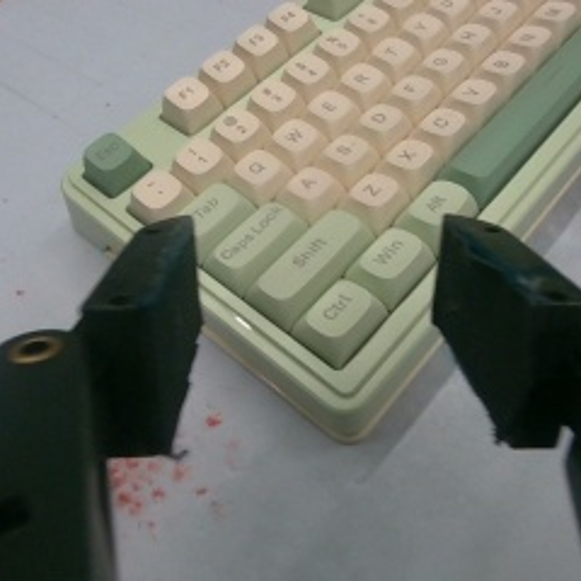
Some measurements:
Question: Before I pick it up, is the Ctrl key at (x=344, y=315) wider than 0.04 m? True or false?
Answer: False

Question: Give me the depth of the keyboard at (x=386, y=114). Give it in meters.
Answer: 0.183

